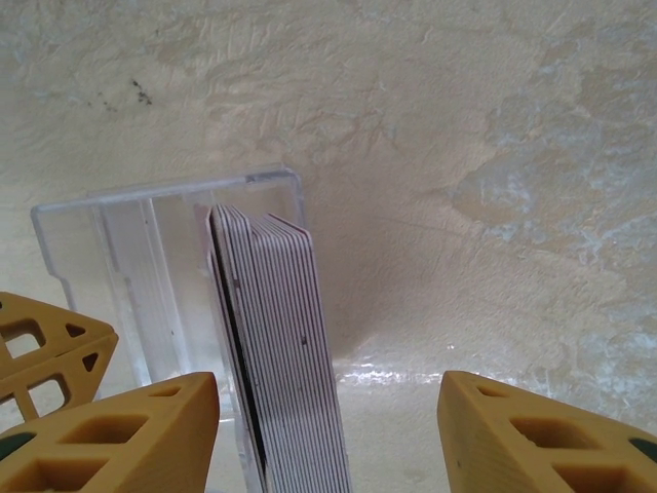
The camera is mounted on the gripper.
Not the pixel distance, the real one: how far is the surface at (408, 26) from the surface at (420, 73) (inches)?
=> 0.6 in
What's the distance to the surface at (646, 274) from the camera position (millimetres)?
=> 143 mm
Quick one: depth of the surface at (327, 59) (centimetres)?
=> 14.8 cm
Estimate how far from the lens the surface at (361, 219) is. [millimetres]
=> 159 mm
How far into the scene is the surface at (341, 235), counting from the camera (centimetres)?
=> 16.3 cm
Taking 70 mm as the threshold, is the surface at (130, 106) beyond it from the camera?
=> Yes
